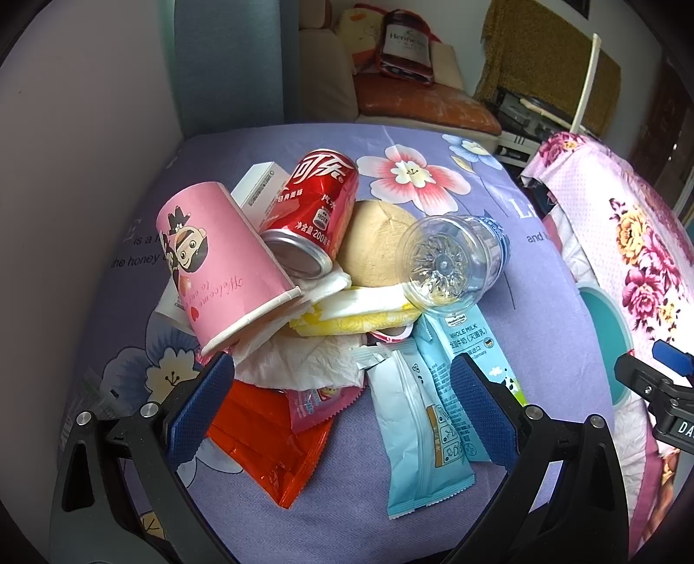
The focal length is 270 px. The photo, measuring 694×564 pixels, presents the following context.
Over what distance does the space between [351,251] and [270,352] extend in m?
0.097

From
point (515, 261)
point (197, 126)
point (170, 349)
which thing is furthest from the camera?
point (197, 126)

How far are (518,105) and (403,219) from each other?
1881mm

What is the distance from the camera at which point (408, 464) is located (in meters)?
0.134

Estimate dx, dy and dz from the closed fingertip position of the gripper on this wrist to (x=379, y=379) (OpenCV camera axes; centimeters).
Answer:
(2.7, 3.0, 3.6)

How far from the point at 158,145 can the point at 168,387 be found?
15.61 inches

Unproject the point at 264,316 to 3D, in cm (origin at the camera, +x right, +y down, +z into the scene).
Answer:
(-3.6, 1.7, 12.5)

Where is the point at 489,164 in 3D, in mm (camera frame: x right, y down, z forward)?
(271, -213, 392)

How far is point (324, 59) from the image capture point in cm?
65.8

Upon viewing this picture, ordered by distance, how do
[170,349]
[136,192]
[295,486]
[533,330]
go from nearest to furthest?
[295,486], [170,349], [533,330], [136,192]

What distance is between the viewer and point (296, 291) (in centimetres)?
13.3

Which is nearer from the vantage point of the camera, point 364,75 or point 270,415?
point 270,415

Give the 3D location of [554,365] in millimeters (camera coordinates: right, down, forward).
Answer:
(218, 84, 195)

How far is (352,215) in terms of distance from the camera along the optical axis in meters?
0.215

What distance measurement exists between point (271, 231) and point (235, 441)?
13.2 centimetres

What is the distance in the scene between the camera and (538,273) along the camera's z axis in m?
0.261

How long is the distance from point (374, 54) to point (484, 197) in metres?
1.059

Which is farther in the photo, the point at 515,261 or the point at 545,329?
the point at 515,261

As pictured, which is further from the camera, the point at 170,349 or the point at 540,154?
the point at 540,154

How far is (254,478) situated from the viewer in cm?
12.4

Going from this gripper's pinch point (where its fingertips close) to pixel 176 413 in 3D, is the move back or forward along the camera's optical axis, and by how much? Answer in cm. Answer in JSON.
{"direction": "back", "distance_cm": 6.8}

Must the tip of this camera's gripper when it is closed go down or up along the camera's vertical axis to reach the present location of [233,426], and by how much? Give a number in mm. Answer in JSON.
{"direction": "down", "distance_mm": 51}

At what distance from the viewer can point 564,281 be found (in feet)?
0.834

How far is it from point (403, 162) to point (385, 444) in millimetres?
365

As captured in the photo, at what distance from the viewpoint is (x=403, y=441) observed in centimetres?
14.6

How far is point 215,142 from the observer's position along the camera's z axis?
0.395 metres

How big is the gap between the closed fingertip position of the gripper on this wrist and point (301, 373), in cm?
3.8
